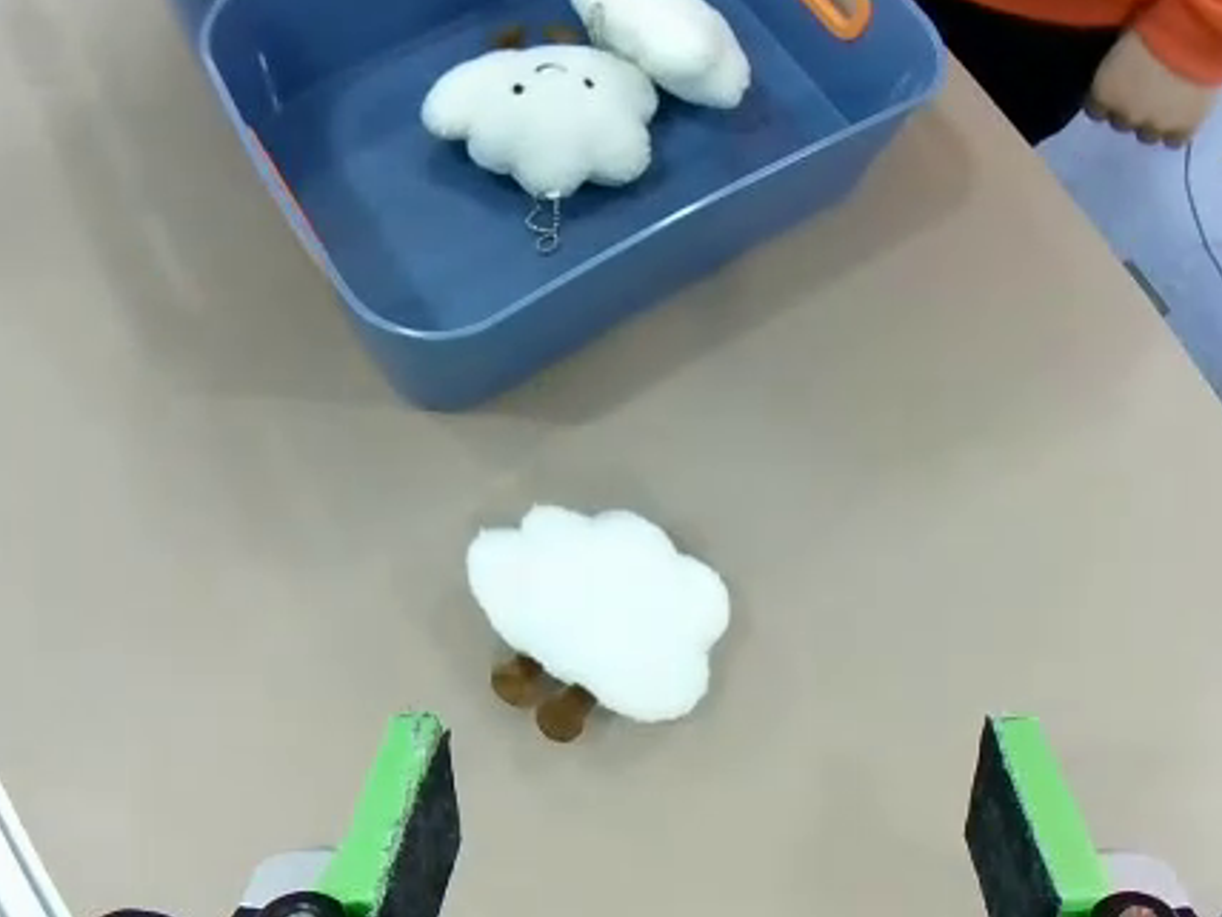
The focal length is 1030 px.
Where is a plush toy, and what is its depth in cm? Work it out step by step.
Position in the image: (595, 609)
Opposite edges: (501, 634), (725, 589)
Apparent size = sqrt((725 - 501)^2 + (634 - 589)^2) = 228 px
Real size: about 8.7 cm
Depth = focal length * real size / apparent size = 1030 * 8.7 / 228 = 39.3 cm
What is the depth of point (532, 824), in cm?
39.6
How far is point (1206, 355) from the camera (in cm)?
160.3
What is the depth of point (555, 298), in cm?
36.8
